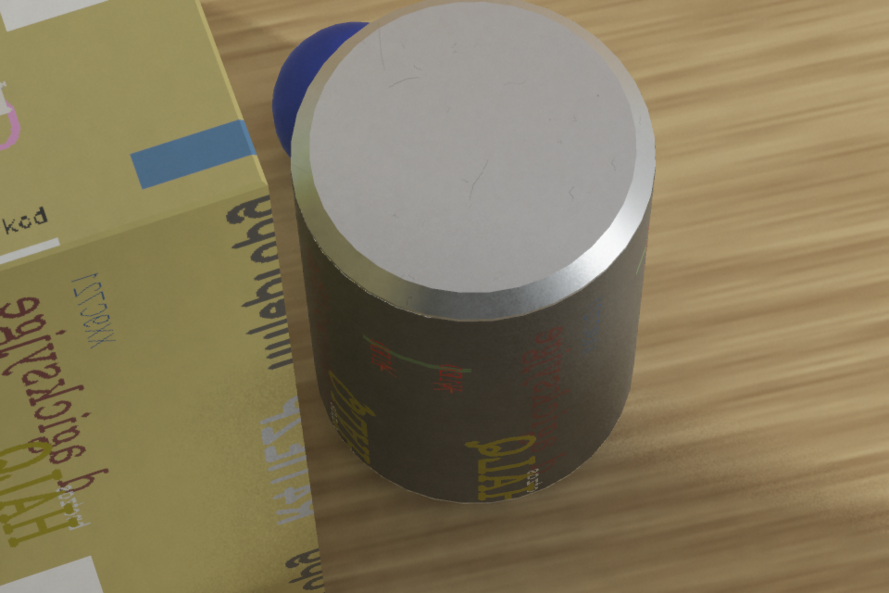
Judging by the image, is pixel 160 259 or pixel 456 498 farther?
pixel 456 498

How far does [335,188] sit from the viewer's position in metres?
0.62

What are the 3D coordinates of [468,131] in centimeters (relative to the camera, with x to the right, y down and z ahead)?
(0.5, -3.3, 62.9)

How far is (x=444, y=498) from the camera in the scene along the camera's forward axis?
708mm

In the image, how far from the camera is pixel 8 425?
0.56 m

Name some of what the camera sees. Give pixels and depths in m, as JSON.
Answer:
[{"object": "can", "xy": [473, 244], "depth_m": 0.619}]

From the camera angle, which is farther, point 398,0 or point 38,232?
point 398,0

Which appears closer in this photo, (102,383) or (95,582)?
(102,383)

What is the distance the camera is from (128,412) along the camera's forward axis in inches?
22.41

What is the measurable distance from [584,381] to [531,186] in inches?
2.34

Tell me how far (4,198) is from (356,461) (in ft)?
0.73

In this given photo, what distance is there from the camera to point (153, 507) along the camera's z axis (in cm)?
61.3

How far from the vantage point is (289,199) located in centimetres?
74.6

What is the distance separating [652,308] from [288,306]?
0.281 ft

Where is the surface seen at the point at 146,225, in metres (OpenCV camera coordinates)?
(-0.048, -0.012, 0.507)

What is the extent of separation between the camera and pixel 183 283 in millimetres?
530

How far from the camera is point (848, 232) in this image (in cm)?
74.1

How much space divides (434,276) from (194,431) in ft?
0.20
